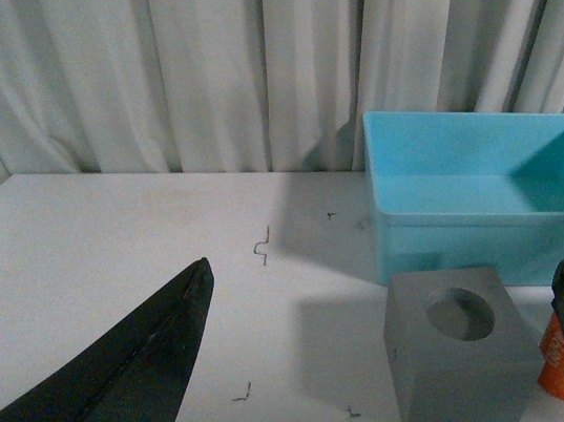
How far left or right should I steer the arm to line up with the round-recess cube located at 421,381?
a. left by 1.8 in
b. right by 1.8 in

b

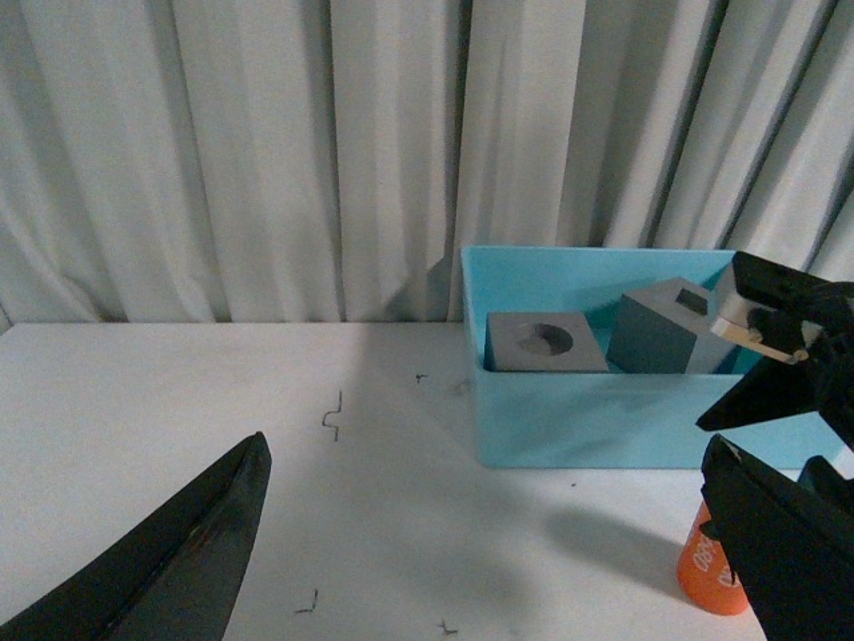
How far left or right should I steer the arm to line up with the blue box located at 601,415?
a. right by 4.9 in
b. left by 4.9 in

a

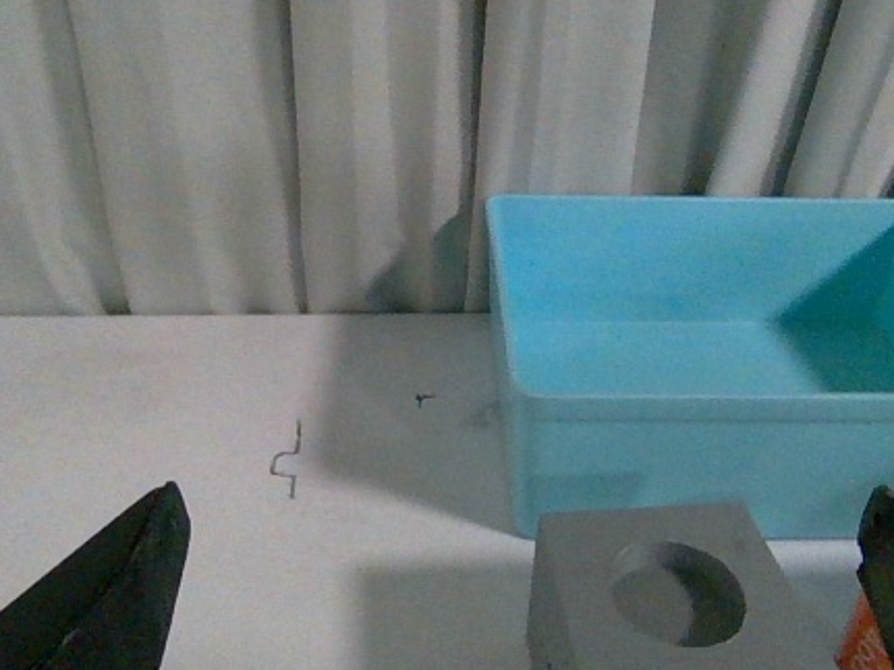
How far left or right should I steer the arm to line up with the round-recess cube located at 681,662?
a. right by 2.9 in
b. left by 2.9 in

a

